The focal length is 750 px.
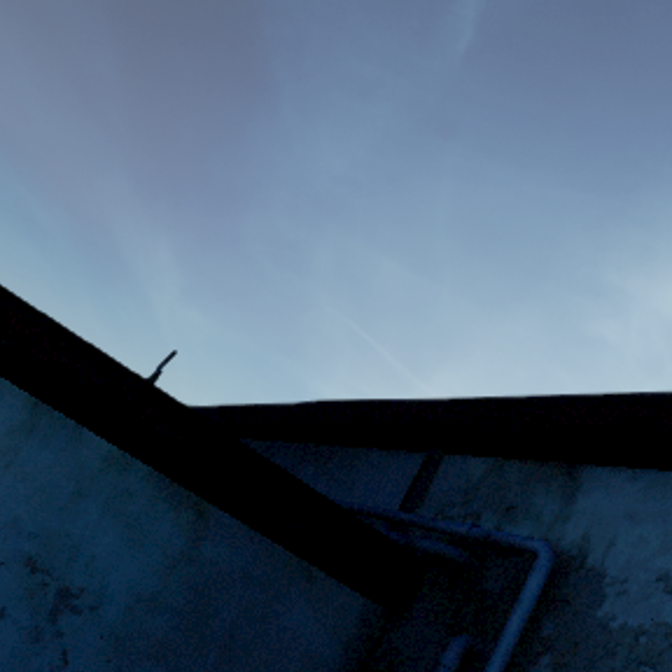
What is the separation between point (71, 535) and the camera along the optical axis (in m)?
2.54

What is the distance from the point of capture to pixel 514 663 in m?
2.65

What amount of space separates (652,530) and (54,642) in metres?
2.08

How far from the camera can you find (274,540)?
2.92m

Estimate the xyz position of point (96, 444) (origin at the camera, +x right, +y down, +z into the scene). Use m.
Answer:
(-0.89, 0.41, 2.63)

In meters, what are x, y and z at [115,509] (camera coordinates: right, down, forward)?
(-0.83, 0.66, 2.64)

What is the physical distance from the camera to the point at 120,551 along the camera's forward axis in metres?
2.63

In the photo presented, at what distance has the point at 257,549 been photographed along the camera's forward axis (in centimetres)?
294

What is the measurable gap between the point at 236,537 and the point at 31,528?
0.82 m

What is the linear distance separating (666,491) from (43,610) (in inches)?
85.8

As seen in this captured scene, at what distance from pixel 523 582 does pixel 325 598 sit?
0.78m

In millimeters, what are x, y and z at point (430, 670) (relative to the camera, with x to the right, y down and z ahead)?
(355, 1319, 2892)

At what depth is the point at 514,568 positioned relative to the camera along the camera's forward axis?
293 centimetres

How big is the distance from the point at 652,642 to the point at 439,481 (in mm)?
1317

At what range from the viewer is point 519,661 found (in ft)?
8.69

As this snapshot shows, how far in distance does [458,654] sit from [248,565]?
843 millimetres

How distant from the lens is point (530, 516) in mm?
3043

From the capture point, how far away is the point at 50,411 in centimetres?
255
